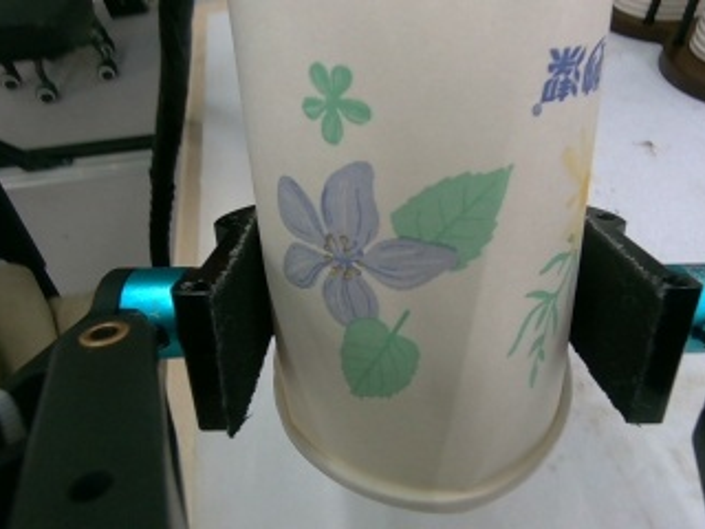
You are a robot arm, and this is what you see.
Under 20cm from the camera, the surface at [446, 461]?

yes

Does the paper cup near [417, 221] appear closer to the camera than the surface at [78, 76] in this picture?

yes

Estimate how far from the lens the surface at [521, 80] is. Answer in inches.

That's 2.5in.

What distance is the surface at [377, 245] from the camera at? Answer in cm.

Roughly 7.3cm from the viewpoint.

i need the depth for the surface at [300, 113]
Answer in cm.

About 7.0cm from the camera.

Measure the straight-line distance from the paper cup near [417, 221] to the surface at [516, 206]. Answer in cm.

I'd say 1.5cm.

